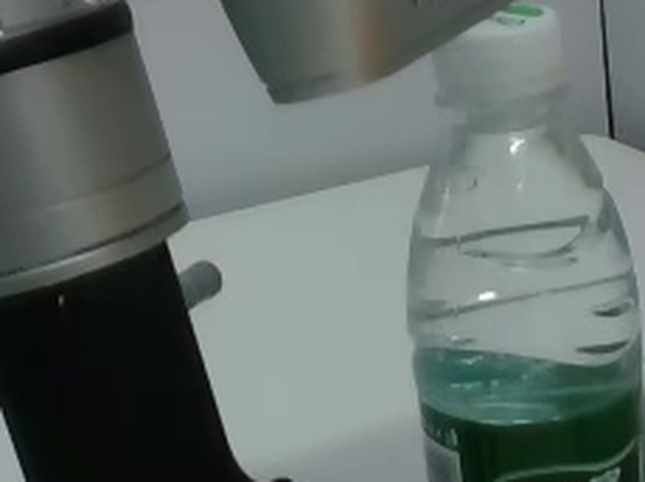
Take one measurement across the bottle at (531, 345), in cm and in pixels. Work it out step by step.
Real size: about 5.6 cm
Opposite edges: (416, 359), (636, 333)
Size in the image = sqrt((636 - 416)^2 + (359 - 333)^2) = 222 px
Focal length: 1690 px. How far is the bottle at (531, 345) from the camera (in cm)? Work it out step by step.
Distance from the camera = focal length * real size / size in the image = 1690 * 5.6 / 222 = 42.6 cm
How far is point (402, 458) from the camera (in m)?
0.603
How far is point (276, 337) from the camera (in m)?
0.721
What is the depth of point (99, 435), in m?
0.351
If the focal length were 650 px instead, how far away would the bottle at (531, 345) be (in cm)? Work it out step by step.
Distance from the camera = focal length * real size / size in the image = 650 * 5.6 / 222 = 16.4 cm
